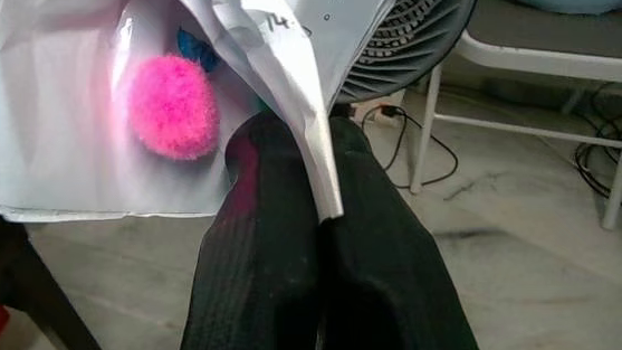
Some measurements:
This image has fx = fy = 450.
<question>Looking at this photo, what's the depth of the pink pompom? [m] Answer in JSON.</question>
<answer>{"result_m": 0.098}</answer>
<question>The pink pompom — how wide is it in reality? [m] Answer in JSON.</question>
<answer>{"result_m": 0.021}</answer>
